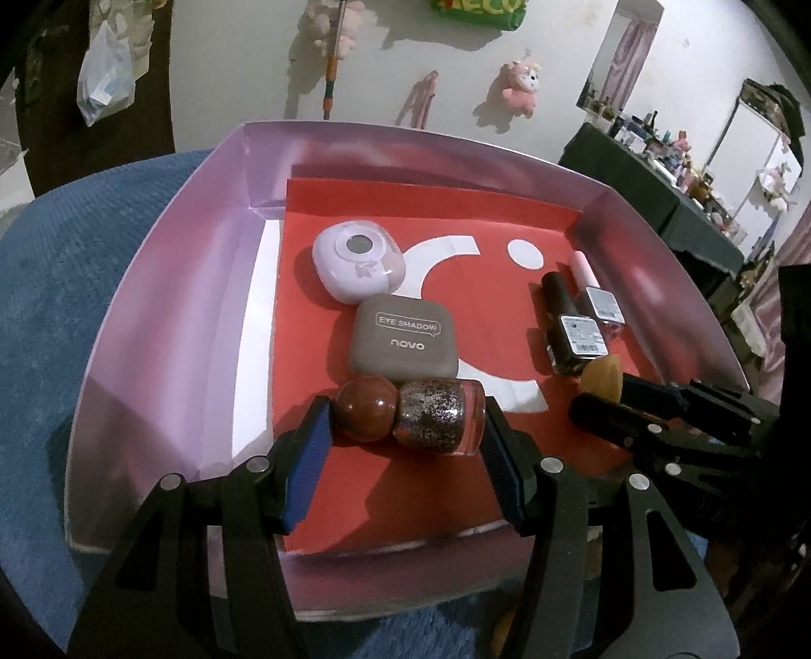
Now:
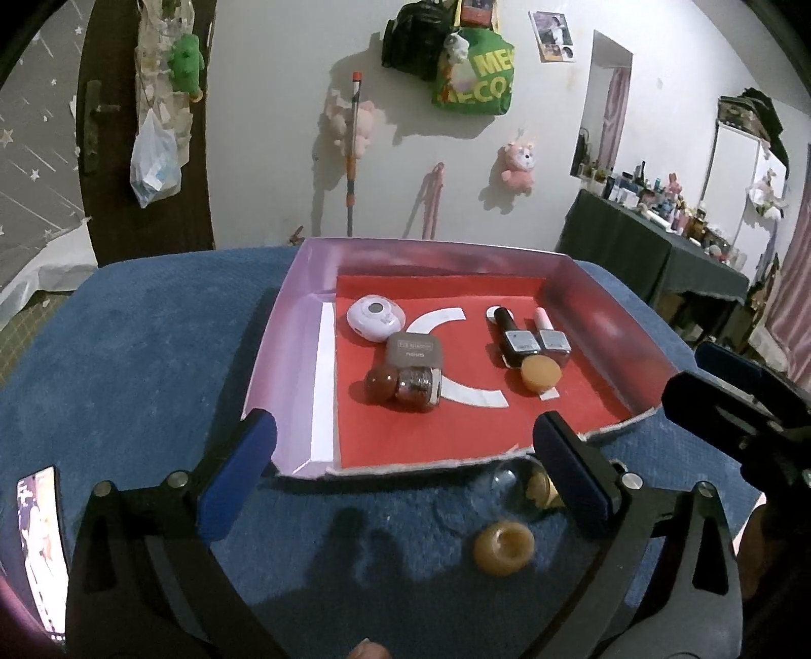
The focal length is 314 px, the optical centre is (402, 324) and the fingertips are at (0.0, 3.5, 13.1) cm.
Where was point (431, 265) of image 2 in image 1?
[426, 168]
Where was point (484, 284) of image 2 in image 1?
[501, 205]
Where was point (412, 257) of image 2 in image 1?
[400, 155]
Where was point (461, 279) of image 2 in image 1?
[469, 193]
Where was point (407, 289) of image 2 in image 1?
[392, 202]
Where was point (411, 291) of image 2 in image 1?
[399, 205]
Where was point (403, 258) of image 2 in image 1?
[388, 156]
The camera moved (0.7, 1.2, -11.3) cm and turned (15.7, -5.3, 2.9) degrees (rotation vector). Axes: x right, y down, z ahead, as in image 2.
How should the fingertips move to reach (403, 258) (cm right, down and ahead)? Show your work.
Same point in image 1: (388, 156)
Lens distortion: too large to triangulate
Depth ≈ 32.7 cm
Right of the camera = (x − centre x) × depth / focal length = (403 − 402) × 32.7 / 314 = 0.1 cm
Down from the camera = (y − centre y) × depth / focal length = (258 − 324) × 32.7 / 314 = -6.9 cm
Offset = (right, down, depth) − fingertips = (0.1, -6.9, 32.7) − (0.0, 3.5, 13.1) = (0.1, -10.4, 19.6) cm
If I closed now, would that point be between the fingertips? no
